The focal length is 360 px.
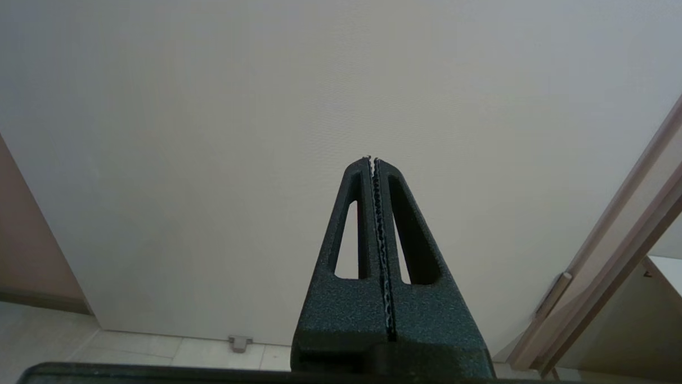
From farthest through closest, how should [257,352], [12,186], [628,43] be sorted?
[257,352]
[12,186]
[628,43]

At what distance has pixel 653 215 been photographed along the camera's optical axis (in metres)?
0.51

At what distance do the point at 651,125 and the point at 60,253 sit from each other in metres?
1.05

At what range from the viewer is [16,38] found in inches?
17.16

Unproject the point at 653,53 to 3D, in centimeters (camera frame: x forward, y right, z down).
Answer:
(39.5, 34.7, -15.4)

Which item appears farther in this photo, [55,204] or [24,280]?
[24,280]

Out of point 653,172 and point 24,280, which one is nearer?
point 653,172

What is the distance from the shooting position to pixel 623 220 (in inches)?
20.41

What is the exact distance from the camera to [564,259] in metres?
0.60

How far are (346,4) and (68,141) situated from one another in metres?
0.45

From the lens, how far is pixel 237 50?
428mm

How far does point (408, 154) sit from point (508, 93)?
0.476 ft

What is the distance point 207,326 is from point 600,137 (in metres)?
0.80

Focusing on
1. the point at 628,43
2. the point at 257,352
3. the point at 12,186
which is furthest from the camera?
the point at 257,352

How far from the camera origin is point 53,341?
782mm

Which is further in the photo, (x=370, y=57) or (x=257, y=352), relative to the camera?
(x=257, y=352)

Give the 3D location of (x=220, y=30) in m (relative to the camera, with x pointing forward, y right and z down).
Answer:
(0.416, -0.142, -0.190)

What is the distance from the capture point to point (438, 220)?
568mm

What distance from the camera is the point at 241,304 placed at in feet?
2.40

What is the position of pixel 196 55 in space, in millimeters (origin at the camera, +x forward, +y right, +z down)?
(435, -177, -168)

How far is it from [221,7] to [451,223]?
43.9cm

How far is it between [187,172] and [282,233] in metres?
0.18

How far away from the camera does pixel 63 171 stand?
1.798 ft
